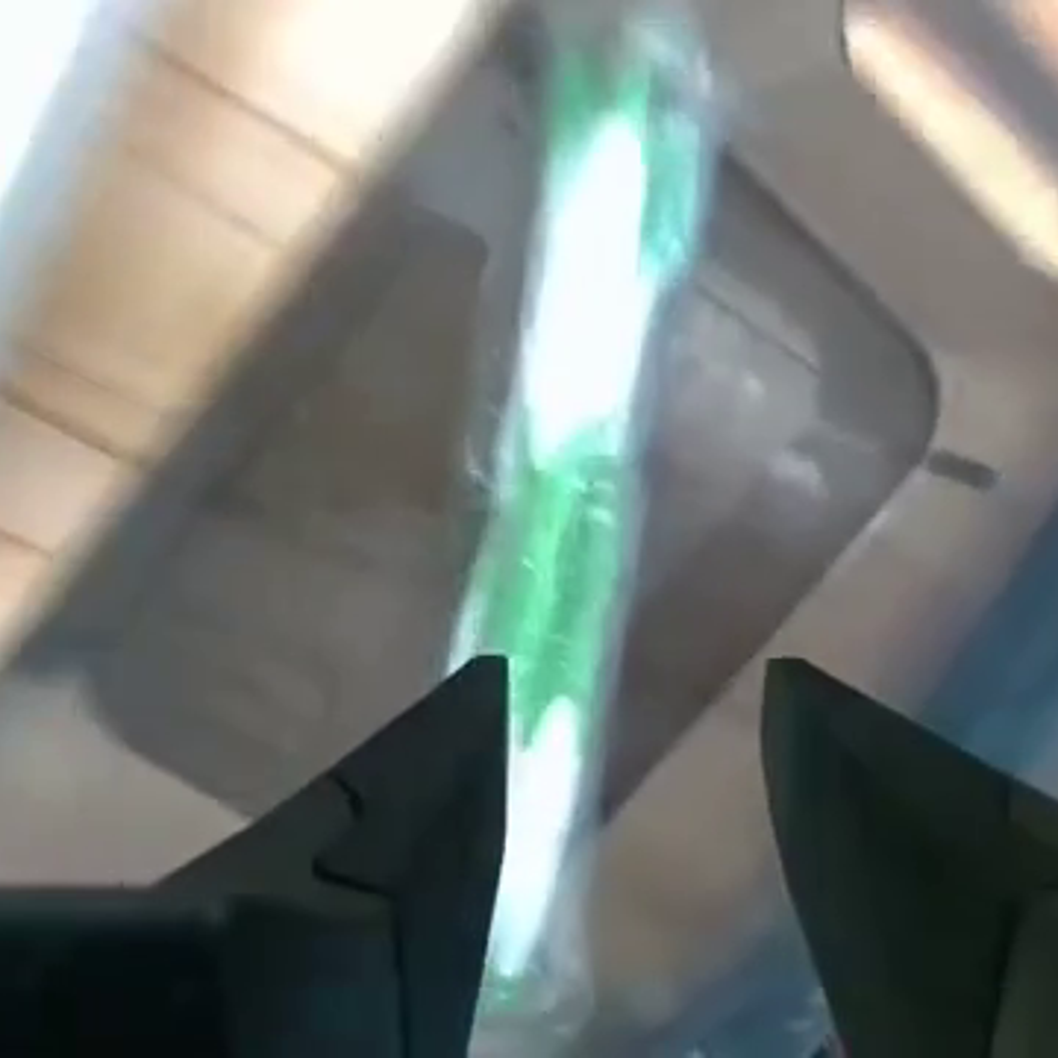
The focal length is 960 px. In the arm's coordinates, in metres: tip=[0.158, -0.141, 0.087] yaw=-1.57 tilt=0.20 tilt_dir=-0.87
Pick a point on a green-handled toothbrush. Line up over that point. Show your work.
Green-handled toothbrush: pixel (571, 442)
Where the gripper would land: (537, 530)
Offset right in the picture ≈ 0.007 m
Offset up in the picture ≈ 0.017 m
Picture right, in the arm's axes = (cos(yaw), sin(yaw)) = (cos(-1.57), sin(-1.57)) = (0.001, -1.000)
Picture up, in the arm's axes = (-sin(yaw), cos(yaw)) = (1.000, 0.001)
Move = offset right × picture right + offset up × picture up = 0.007 × (0.001, -1.000) + 0.017 × (1.000, 0.001) = (0.017, -0.007) m
New position = tip + move = (0.158, -0.141) + (0.017, -0.007) = (0.175, -0.148) m
Distance to move = √(0.017² + (-0.007)²) = 0.018 m
Lined up already (within 0.02 m)? 0.018 < 0.02, so yes
